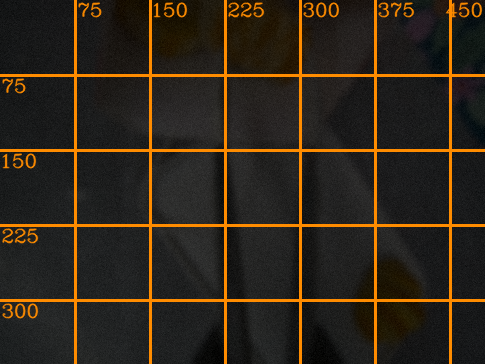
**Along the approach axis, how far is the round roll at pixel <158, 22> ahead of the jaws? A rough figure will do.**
Approximately 0.19 m.

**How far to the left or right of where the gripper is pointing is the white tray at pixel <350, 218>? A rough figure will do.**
0.11 m to the right.

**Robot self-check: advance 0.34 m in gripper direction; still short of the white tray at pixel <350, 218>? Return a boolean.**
False

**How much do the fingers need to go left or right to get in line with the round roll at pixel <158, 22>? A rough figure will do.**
0.09 m to the left.

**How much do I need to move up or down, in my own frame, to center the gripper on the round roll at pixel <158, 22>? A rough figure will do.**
0.13 m up.

